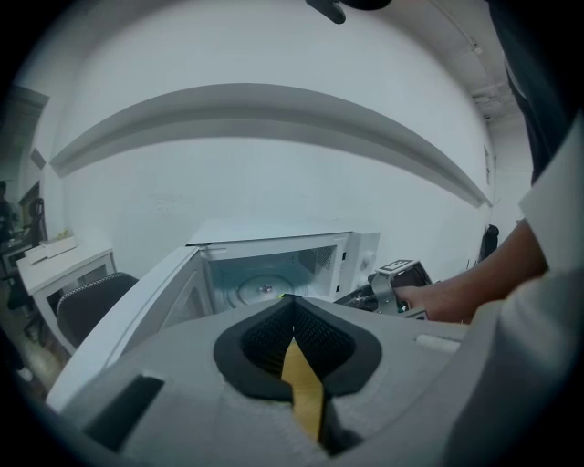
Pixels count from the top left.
Checking: how far is the point at (x=387, y=293) from my camera right now?
A. 16.9 centimetres B. 36.7 centimetres
A
For this image, determine the depth of the point at (x=337, y=156).
A. 58.5 centimetres B. 37.9 centimetres
A
I need to know: is the point at (x=244, y=289) over 85 centimetres from the camera?
A. Yes B. No
B
Using depth, how far is the point at (x=337, y=156) from the point at (x=349, y=140)?
A. 11.3 centimetres B. 6.9 centimetres C. 18.4 centimetres D. 29.9 centimetres
A
